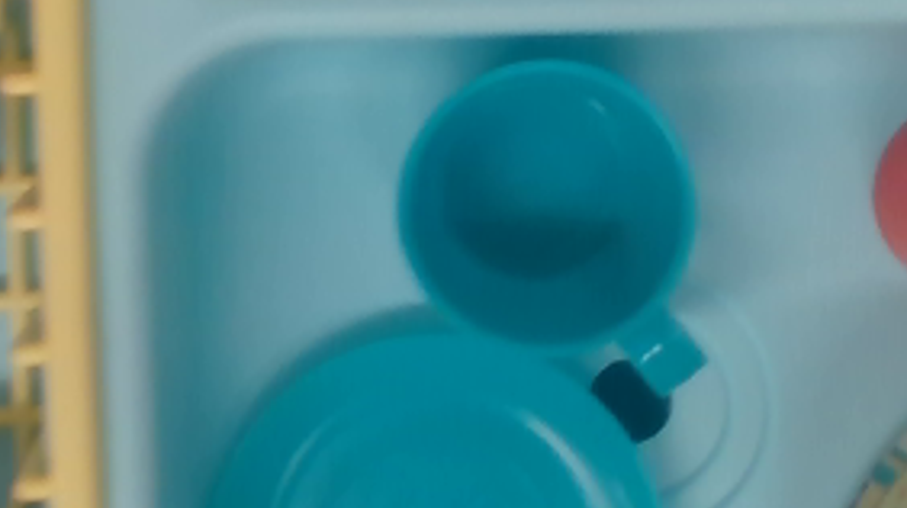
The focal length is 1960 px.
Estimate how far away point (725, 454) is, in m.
0.427
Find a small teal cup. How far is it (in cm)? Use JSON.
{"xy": [548, 184], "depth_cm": 42.0}
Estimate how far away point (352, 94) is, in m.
0.419
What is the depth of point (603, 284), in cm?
40.4
